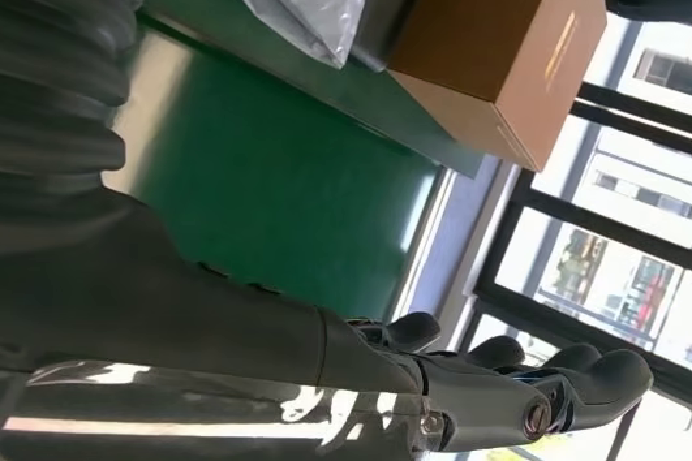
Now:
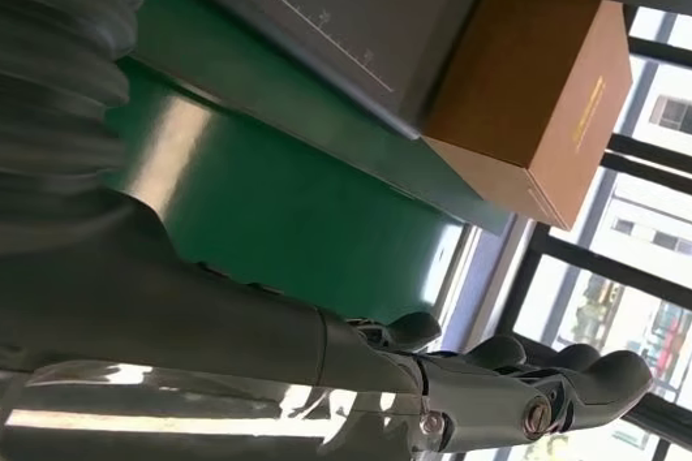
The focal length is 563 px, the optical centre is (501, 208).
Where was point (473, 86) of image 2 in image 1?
[441, 18]
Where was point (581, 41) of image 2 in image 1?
out of view
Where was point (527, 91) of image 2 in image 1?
[495, 24]
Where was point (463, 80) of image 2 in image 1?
[430, 11]
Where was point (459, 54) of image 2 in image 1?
out of view
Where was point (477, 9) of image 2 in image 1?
out of view
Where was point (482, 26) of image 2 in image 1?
out of view
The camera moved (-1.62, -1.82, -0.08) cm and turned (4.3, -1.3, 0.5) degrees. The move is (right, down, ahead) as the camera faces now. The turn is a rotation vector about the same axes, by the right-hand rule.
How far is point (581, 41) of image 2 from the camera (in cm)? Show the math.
Match in image 1: out of view, so can't triangulate
Depth by eye: about 45.7 cm
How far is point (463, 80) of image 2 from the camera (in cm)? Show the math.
Match in image 1: (430, 11)
Lens distortion: small
With the camera's turn undone = (430, 11) rotated by (-4.3, 1.3, -0.5) degrees = (443, 58)
Shift in y = 58 - 80 = -22 px
Pixels from centre = 58 - 208 = -150 px
Depth = (focal length * move down - pixels from centre * move ahead) / shift = (563 * (-1.82) - (-150) * (-0.08)) / (-22) = (-1024.66 - 12) / (-22) = -1036.66 / (-22) = 47.1 cm
